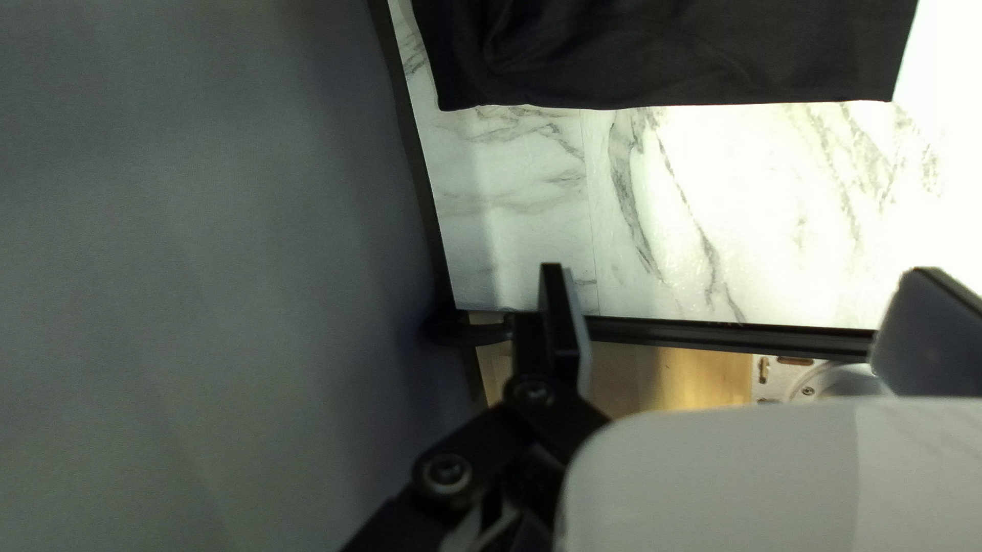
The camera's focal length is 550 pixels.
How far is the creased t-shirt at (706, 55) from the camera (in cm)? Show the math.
Actual span ≈ 34.0 cm
Endpoints: (428, 55), (901, 55)
Apparent span = 901 - 428 = 473 px
Depth = focal length × actual span / apparent span = 550 × 34.0 / 473 = 39.5 cm
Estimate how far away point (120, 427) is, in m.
0.314
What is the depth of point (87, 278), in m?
0.295
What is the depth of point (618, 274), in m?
0.510
